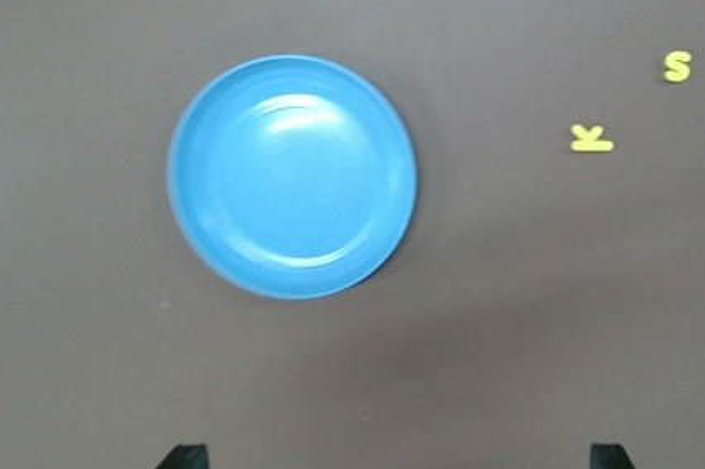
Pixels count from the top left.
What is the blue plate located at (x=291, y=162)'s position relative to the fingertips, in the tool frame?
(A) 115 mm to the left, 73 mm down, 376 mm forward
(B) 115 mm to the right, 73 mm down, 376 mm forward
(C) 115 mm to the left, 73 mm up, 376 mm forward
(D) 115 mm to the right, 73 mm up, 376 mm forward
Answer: C
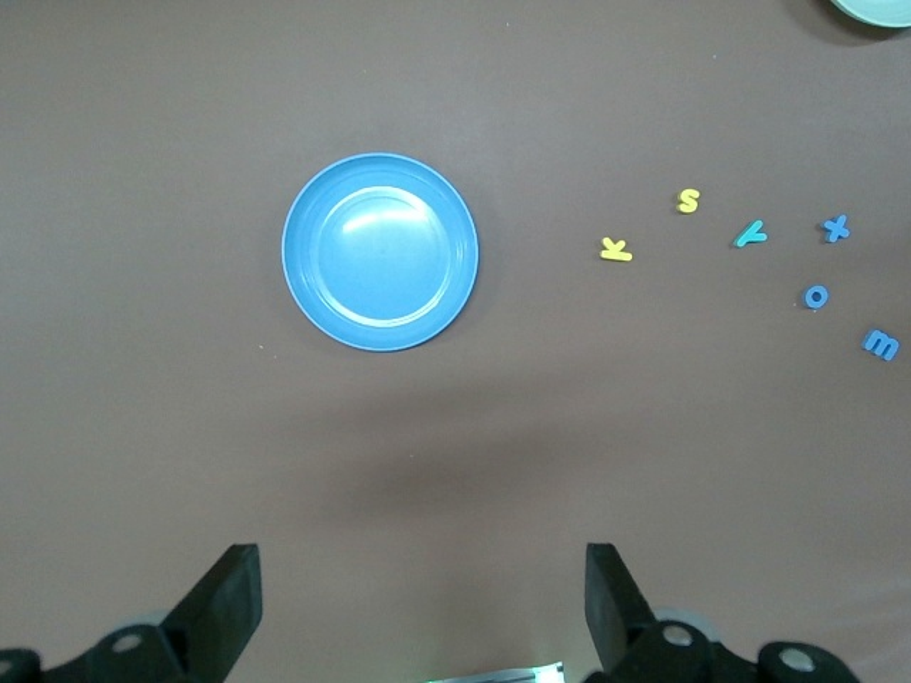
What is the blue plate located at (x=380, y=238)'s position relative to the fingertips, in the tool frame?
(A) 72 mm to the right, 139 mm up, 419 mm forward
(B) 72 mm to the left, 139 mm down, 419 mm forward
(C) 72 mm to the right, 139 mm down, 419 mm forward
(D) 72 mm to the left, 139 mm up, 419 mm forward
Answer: D
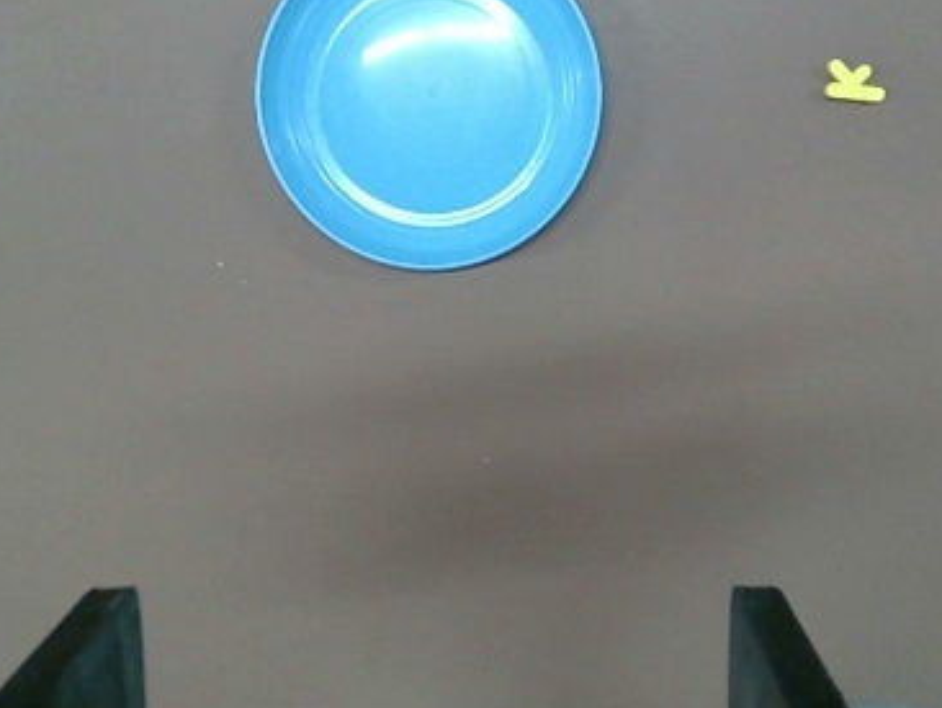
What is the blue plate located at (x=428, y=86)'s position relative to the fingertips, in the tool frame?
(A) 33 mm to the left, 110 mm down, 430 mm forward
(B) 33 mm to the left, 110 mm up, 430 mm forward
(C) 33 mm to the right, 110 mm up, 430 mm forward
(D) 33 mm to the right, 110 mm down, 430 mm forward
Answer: B
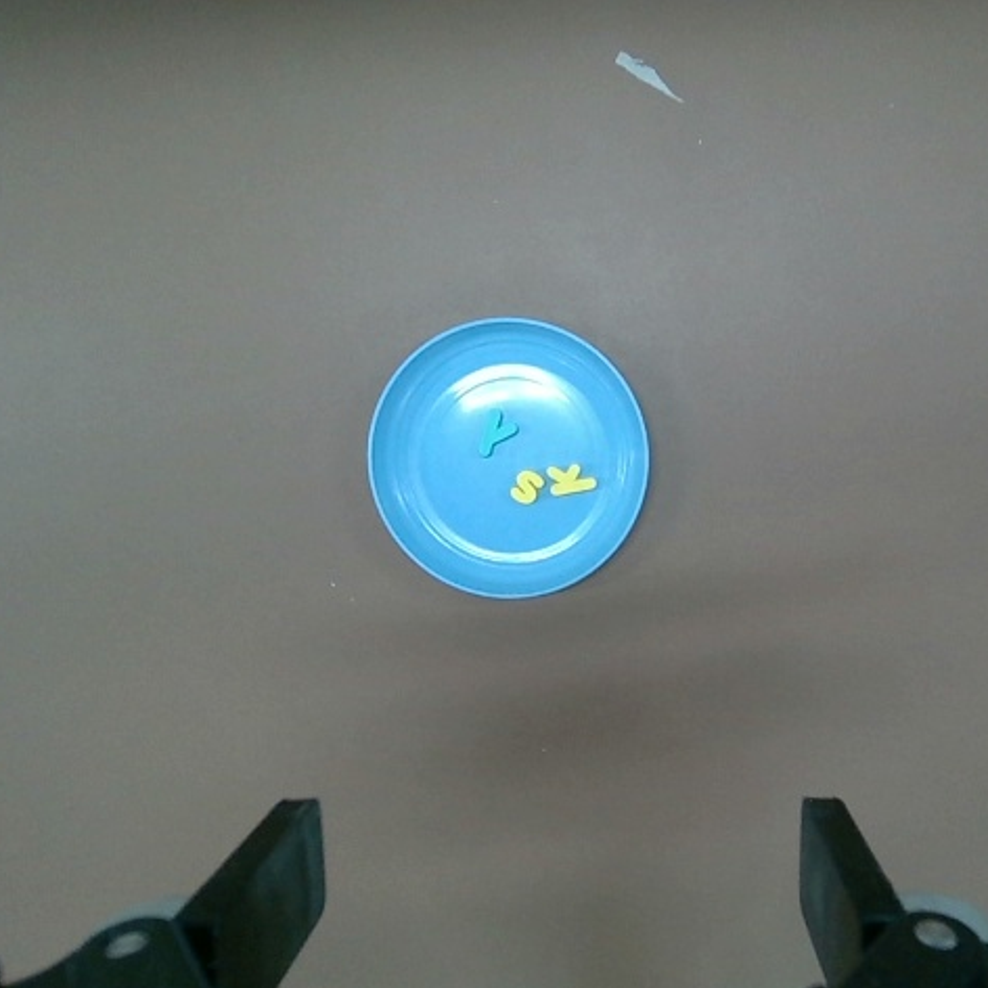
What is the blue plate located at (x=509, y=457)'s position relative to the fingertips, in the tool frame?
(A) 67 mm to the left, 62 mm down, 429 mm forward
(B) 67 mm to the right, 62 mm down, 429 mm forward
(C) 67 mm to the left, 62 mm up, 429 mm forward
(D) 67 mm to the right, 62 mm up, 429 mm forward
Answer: C
